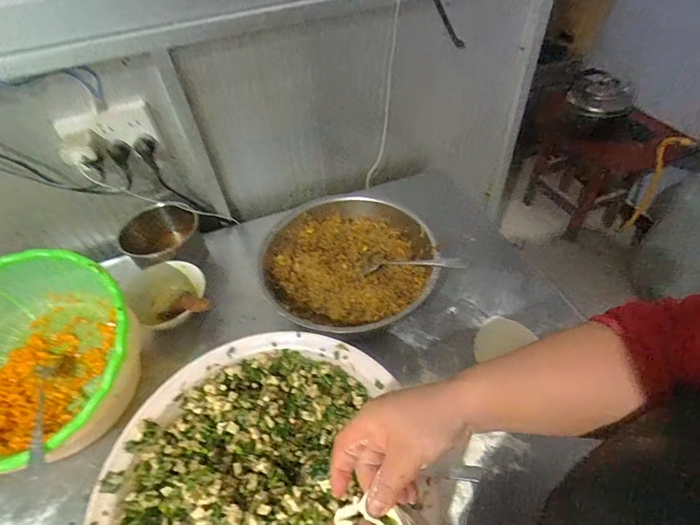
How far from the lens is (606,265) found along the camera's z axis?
192.7 cm

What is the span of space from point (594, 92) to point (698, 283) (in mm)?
921

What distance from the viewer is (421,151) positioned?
111.7 cm

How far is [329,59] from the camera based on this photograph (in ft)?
2.452

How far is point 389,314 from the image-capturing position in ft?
2.203

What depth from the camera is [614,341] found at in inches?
12.38

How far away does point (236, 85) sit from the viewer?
0.745 metres

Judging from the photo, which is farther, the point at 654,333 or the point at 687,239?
the point at 687,239

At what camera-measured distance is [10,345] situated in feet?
2.101

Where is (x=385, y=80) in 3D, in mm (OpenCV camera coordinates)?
(74, -384, 841)

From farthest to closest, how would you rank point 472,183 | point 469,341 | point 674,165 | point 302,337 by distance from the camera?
point 674,165 > point 472,183 > point 469,341 > point 302,337

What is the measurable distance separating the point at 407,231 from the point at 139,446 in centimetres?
55.0

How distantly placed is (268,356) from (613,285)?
6.088 feet

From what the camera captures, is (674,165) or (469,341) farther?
(674,165)

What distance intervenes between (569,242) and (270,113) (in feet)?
6.777

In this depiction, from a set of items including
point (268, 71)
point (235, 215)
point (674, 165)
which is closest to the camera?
point (268, 71)

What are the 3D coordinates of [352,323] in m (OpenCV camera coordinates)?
(0.004, 0.103, 0.672)

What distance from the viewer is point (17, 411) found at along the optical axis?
581 millimetres

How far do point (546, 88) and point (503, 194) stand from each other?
55.8cm

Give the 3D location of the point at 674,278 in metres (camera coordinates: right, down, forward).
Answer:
(1.369, 0.067, 1.680)

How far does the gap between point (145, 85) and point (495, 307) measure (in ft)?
2.361

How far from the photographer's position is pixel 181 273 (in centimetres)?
75.7
